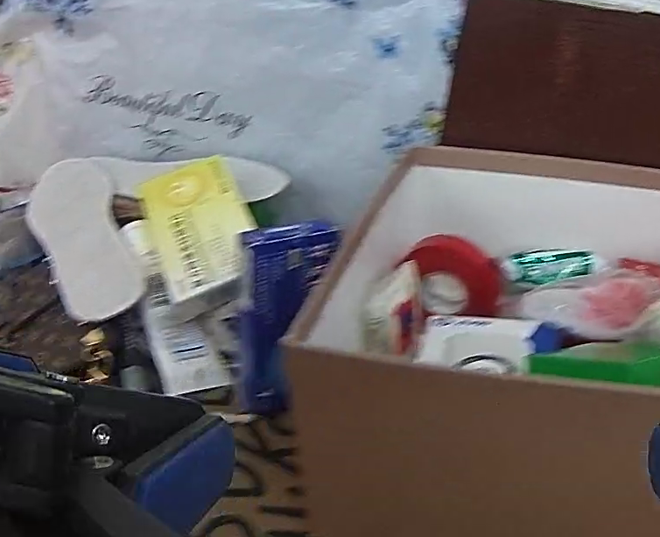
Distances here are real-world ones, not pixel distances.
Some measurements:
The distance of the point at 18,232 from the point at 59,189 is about 5.0 centimeters.
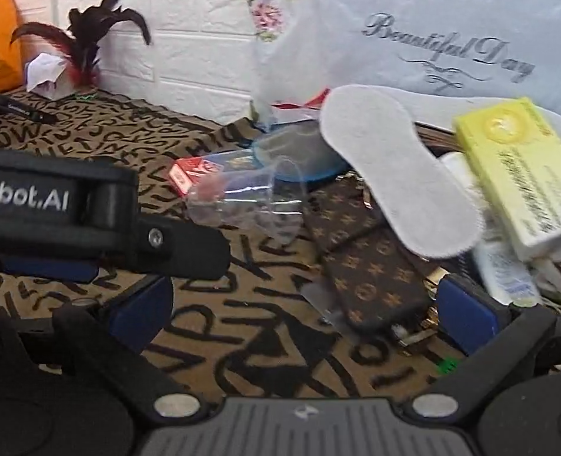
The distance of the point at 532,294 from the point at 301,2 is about 37.1 centimeters.
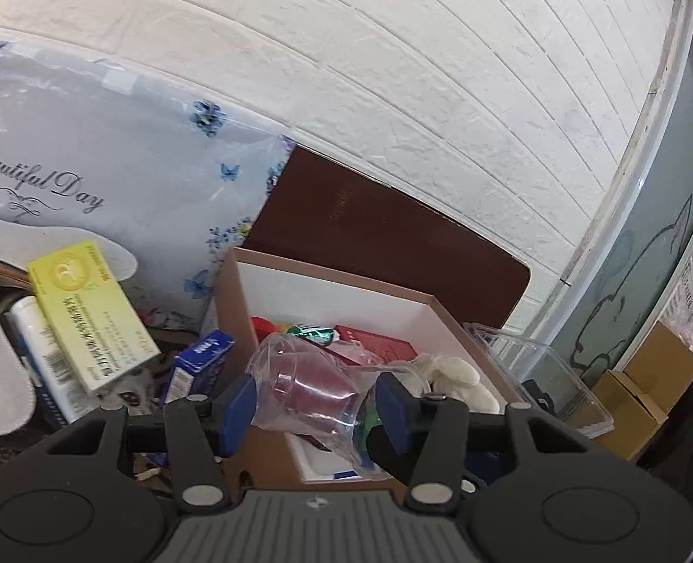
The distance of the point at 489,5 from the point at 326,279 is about 43.0 centimeters.
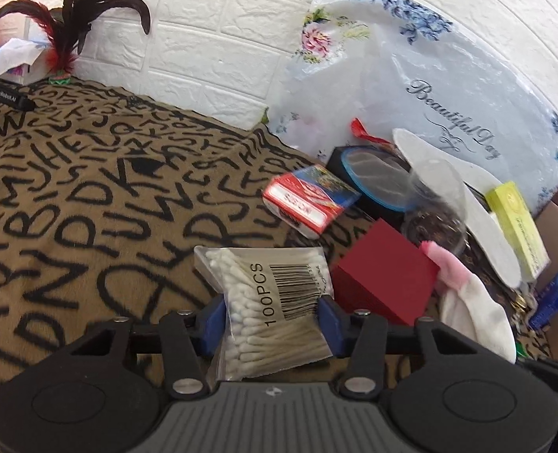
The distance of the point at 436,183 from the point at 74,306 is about 32.0 centimeters.
